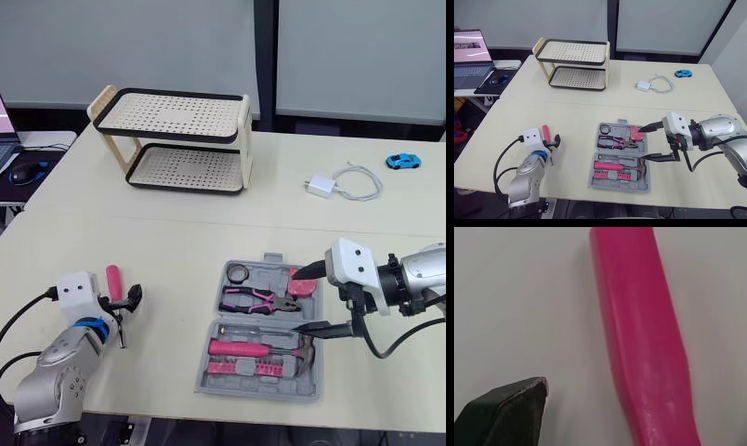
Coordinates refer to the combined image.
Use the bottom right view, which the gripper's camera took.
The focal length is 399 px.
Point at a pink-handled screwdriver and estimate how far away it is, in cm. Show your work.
Position in the image: (650, 382)
Edge pixels: (624, 409), (692, 394)
Size in the image = √((692 - 624)² + (409 - 394)²) = 70 px
Physical size ≈ 1.8 cm
Distance from the camera = focal length · physical size / size in the image = 399 · 1.8 / 70 = 10.3 cm
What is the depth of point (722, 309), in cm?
13.4
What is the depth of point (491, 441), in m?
0.067
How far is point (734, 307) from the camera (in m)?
0.135
